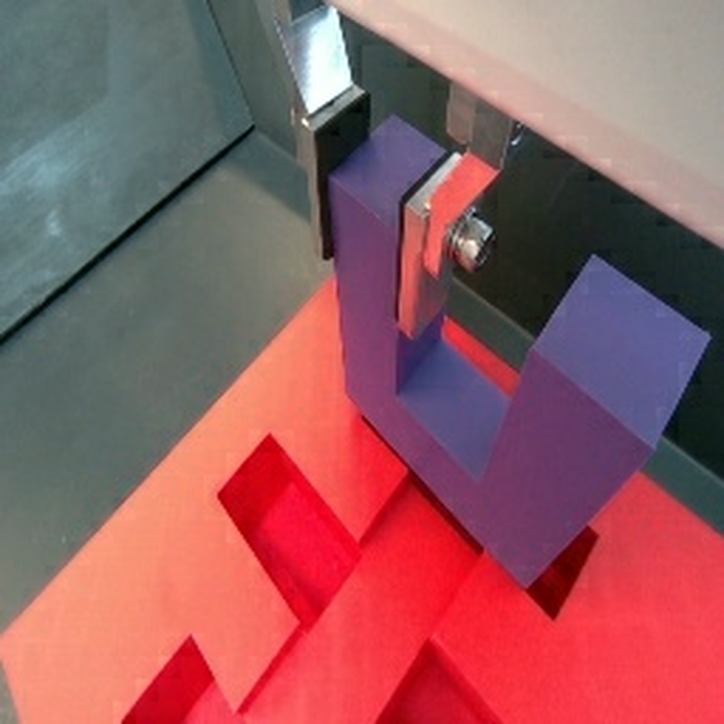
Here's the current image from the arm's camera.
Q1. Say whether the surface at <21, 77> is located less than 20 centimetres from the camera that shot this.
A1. no

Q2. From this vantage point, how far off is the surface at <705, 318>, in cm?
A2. 20.9 centimetres

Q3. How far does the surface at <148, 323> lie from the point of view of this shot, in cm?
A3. 33.6 centimetres

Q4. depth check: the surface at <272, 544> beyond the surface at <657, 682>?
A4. yes

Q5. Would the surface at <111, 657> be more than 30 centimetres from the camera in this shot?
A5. no

